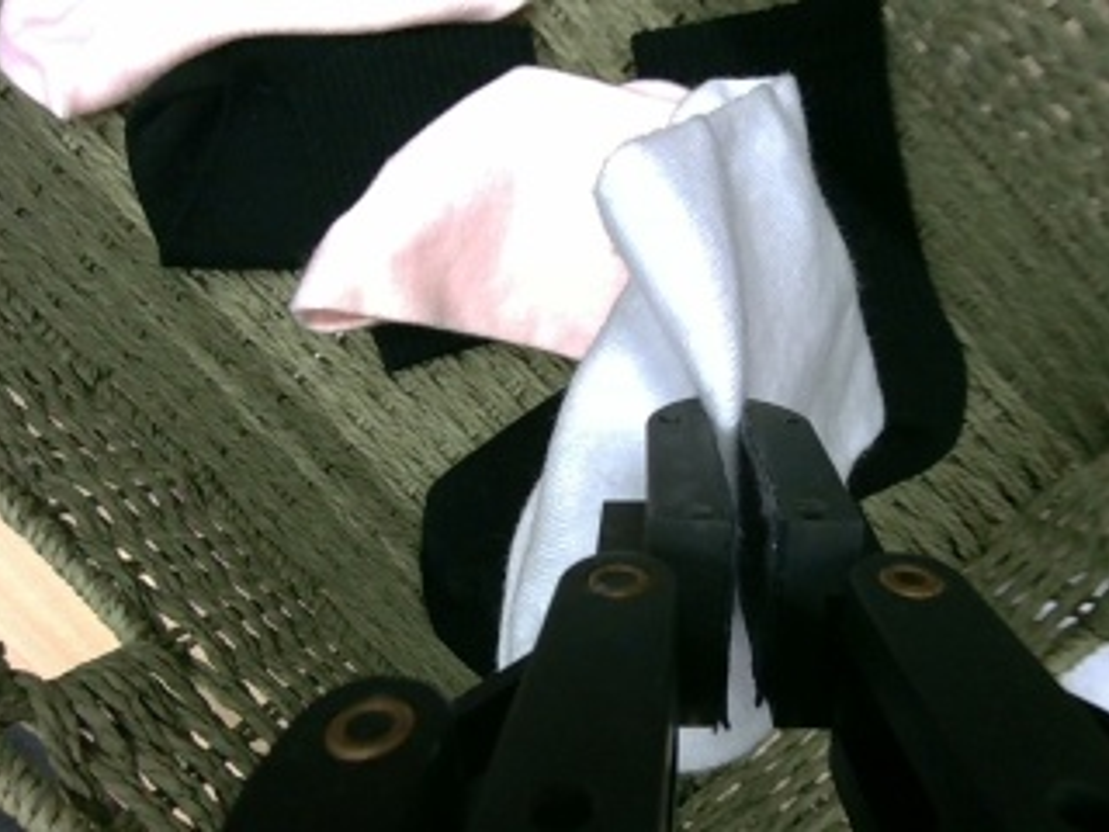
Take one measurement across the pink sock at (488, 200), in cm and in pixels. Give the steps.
Physical span ≈ 7.3 cm
Edges: (475, 335), (500, 77)
Span in pixels = √((500 - 475)² + (335 - 77)²) = 259 px
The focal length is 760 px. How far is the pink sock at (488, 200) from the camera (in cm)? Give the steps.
Depth = focal length × physical span / span in pixels = 760 × 7.3 / 259 = 21.4 cm
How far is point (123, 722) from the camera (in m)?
0.15
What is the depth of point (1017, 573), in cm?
21.0
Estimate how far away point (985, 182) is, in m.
0.23
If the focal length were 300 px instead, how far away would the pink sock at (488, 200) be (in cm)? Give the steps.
Depth = focal length × physical span / span in pixels = 300 × 7.3 / 259 = 8.5 cm
